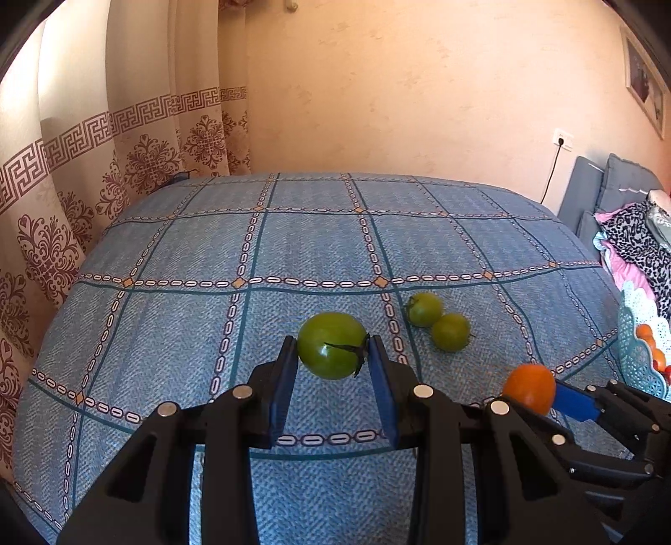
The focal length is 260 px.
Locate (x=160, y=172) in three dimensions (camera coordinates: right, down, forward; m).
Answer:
(-0.360, -0.220, 0.421)

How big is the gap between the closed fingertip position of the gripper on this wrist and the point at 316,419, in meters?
0.054

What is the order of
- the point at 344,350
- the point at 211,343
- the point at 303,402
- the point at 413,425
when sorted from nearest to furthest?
1. the point at 413,425
2. the point at 344,350
3. the point at 303,402
4. the point at 211,343

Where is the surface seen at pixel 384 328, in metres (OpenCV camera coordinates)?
(0.041, 0.040, 0.196)

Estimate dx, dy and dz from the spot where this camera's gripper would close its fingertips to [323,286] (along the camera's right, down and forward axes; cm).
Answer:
(-0.8, -2.6, 9.1)

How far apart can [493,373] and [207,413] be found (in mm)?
195

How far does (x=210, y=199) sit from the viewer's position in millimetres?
334

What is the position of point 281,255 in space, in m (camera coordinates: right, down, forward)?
(-0.049, -0.020, 0.244)

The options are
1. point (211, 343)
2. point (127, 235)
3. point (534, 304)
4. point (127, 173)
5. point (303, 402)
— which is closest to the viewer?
point (303, 402)

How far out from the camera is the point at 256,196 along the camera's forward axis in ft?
1.119

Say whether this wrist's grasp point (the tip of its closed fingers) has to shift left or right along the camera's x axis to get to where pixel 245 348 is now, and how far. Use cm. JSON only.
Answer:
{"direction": "left", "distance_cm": 6.1}

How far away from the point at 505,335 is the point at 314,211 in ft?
0.839

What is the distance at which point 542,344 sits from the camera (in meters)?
0.177

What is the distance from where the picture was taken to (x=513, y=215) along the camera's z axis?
351 mm

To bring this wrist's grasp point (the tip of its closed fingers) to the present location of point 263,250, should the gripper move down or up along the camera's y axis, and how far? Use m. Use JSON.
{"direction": "up", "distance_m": 0.061}

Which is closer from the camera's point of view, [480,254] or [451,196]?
[480,254]

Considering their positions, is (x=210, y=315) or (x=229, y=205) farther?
(x=229, y=205)

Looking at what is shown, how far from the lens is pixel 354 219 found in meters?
0.305

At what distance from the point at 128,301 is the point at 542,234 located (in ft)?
1.802

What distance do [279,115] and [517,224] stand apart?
0.896 metres

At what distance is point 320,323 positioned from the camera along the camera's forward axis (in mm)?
117

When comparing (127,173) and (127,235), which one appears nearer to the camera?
(127,235)

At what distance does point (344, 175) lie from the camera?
0.432 metres

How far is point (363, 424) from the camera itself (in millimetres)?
139

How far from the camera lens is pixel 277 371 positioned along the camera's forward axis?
3.59 inches

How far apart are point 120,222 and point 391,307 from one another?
15.27 inches

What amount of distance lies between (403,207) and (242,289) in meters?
0.247
